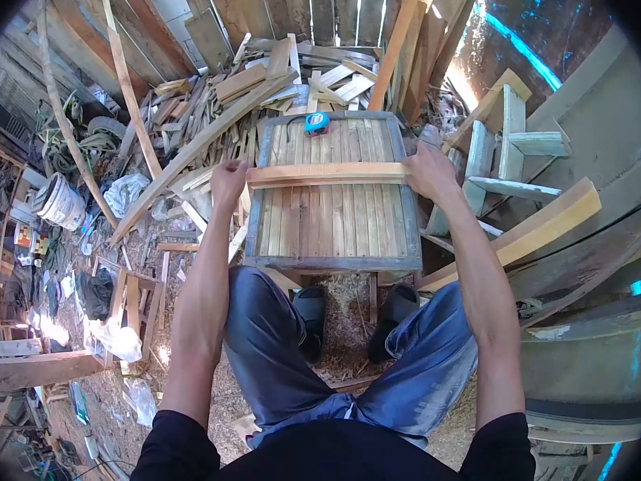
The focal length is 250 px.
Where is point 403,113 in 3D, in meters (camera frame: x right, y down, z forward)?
(0.362, -0.549, 0.918)

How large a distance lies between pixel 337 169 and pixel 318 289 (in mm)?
426

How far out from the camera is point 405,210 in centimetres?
46.8

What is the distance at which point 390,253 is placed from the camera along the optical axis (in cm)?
44.7

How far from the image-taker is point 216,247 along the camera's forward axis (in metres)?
0.339

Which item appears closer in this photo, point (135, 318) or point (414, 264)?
point (414, 264)

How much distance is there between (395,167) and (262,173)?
0.265 m

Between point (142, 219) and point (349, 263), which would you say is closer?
point (349, 263)

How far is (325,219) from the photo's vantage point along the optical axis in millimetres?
484

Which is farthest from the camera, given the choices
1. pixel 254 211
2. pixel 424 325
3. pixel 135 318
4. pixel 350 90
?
pixel 350 90

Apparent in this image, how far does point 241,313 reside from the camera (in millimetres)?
337

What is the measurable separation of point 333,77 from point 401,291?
849 mm

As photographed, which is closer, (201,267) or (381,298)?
(201,267)

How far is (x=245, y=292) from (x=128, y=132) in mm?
1196

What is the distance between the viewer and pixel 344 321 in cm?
75.7

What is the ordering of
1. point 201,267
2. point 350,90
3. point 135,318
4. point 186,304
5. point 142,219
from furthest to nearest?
point 142,219
point 350,90
point 135,318
point 201,267
point 186,304

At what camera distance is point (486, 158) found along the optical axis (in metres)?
0.544

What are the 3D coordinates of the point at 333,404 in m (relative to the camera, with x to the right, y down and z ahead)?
(0.026, 0.303, 0.384)

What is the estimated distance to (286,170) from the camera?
18.62 inches

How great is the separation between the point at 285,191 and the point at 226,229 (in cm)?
18.5

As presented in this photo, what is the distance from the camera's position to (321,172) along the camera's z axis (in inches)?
18.55

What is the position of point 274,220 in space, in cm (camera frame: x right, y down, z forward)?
(-9.2, -4.1, 49.5)

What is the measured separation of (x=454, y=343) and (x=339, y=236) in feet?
0.925
